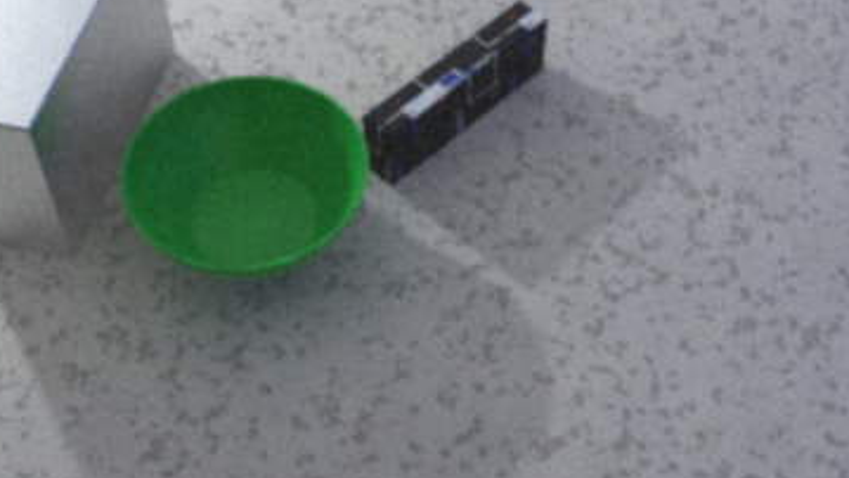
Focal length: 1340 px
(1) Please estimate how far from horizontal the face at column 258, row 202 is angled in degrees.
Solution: 0
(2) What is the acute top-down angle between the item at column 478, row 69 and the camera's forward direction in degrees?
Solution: 44
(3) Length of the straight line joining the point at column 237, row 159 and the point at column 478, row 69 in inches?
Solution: 4
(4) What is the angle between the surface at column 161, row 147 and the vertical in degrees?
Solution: 29
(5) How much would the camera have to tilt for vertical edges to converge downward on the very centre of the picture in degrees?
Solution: 35
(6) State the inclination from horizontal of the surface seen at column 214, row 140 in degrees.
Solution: 53
